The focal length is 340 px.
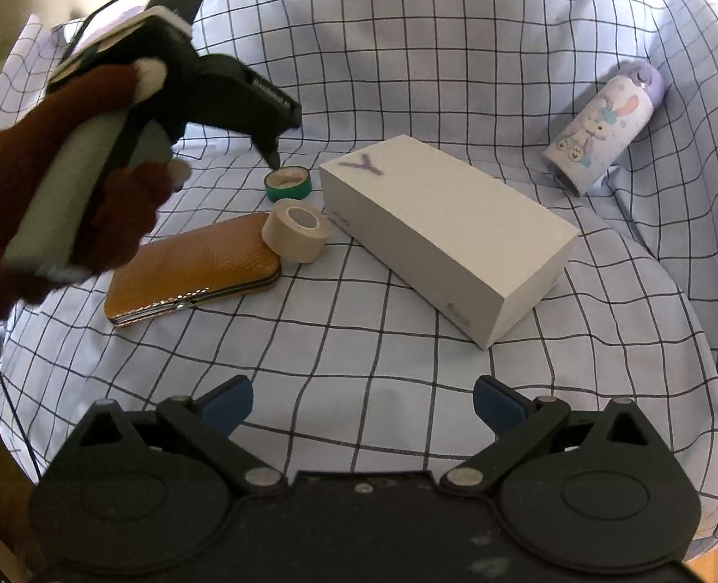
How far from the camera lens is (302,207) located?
251mm

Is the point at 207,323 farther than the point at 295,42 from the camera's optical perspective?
No

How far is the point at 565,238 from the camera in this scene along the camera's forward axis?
7.15 inches

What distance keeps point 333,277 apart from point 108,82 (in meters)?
0.19

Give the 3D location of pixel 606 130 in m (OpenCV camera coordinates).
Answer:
(0.239, -0.158, 0.243)

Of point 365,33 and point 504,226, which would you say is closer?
point 504,226

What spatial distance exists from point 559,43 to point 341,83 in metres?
0.26

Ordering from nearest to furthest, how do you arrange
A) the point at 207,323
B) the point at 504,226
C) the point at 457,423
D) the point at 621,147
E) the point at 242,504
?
the point at 242,504 < the point at 457,423 < the point at 504,226 < the point at 207,323 < the point at 621,147

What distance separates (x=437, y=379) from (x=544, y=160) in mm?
267

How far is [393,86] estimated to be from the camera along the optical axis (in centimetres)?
34.0

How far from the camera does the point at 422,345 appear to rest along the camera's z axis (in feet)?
0.65

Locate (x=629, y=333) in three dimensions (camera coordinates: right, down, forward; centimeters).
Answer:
(18.5, 2.9, 18.2)

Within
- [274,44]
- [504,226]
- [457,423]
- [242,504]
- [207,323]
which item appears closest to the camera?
[242,504]

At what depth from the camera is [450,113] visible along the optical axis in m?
0.35

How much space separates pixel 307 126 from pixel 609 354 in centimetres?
39.3

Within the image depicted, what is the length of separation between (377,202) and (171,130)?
0.14 m

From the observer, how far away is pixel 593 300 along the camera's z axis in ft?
0.67

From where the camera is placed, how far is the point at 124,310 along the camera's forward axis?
21.3cm

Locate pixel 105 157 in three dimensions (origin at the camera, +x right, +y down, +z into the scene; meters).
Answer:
(-0.109, -0.057, 0.110)

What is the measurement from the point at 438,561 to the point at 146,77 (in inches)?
7.12

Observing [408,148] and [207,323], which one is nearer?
[207,323]

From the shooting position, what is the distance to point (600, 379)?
0.16 m

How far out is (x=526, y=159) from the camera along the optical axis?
0.35 meters
